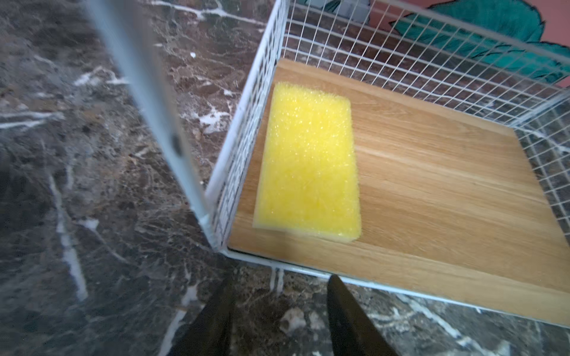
Seen from the camera, which is farther off, the bottom board at (432, 184) or the yellow sponge at (308, 160)?
1) the bottom board
2) the yellow sponge

1)

What distance is the point at (313, 84) from the camera at?
1) 8.3 inches
2) 15.9 inches
3) 30.5 inches

1)

If I'm looking through this camera, how far away is the point at (391, 192)?
1) 6.7 inches
2) 13.2 inches
3) 3.3 inches
4) 26.2 inches

1)

How far back from the lens is the point at (76, 197)?
1) 5.4 inches
2) 10.2 inches

1)

